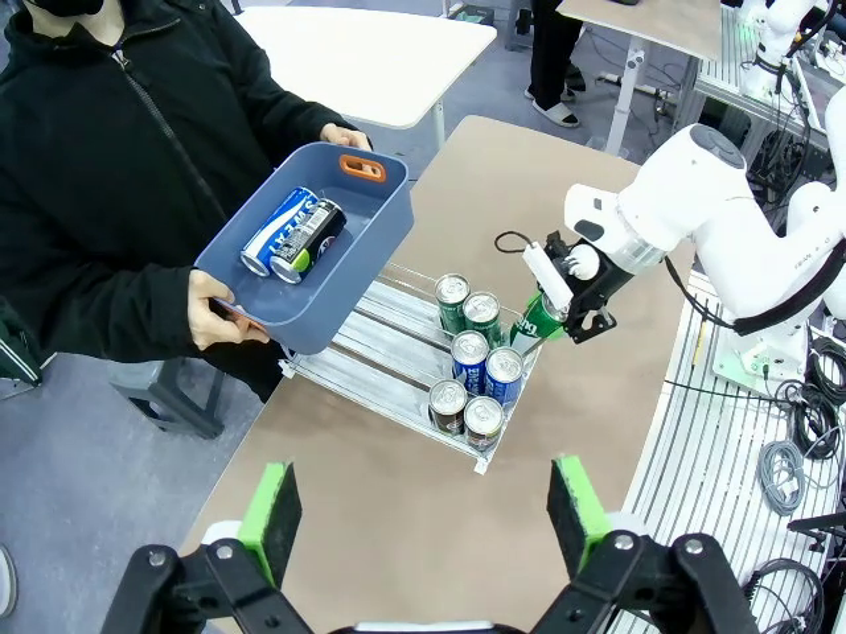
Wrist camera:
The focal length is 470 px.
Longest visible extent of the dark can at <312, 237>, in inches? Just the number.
4.8
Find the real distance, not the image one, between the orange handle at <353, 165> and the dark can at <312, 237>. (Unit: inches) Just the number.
5.1
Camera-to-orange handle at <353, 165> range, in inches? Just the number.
25.3
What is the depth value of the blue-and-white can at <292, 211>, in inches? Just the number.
24.0
